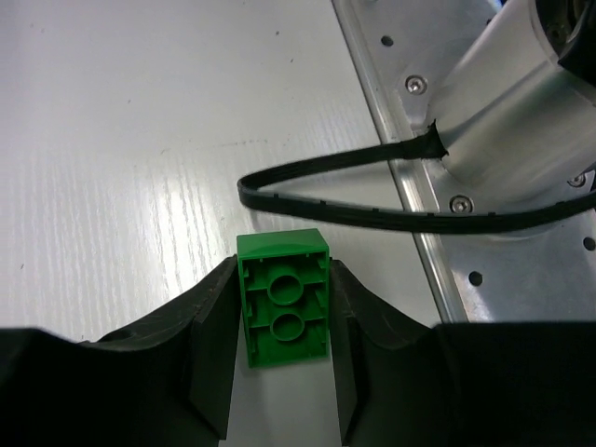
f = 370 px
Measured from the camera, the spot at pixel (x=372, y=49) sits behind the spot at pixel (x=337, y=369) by 75 mm.
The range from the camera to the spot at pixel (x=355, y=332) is 77 mm.
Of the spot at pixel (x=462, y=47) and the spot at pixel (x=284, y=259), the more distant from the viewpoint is the spot at pixel (x=462, y=47).
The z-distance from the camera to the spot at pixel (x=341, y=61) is 183 mm.
